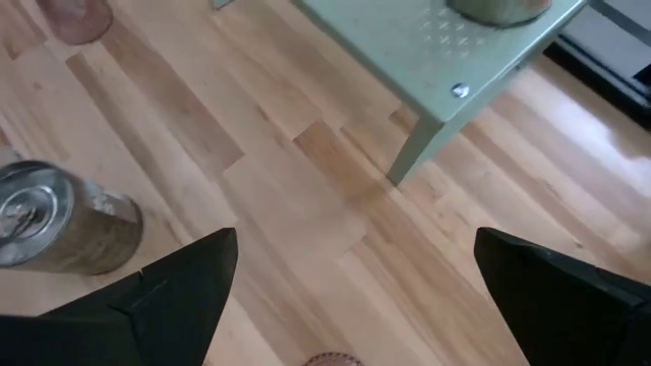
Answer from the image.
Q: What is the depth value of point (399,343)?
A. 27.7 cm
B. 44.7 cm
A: A.
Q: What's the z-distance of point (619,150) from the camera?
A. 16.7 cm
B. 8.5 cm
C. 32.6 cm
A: C.
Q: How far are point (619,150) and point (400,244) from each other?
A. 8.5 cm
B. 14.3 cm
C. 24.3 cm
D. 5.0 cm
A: C.
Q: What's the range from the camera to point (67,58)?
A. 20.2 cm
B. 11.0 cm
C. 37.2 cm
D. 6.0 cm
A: C.
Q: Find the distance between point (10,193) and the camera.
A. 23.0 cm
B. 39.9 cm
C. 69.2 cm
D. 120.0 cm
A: A.
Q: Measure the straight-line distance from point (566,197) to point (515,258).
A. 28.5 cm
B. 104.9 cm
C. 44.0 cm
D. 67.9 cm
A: A.
